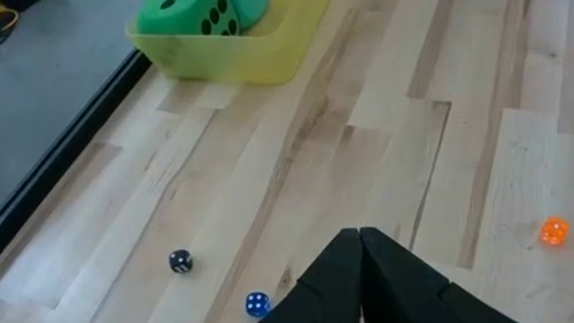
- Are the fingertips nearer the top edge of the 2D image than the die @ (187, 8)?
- No.
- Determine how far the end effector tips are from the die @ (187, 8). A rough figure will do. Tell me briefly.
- Close to 39 cm.
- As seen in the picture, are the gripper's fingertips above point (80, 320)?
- Yes.
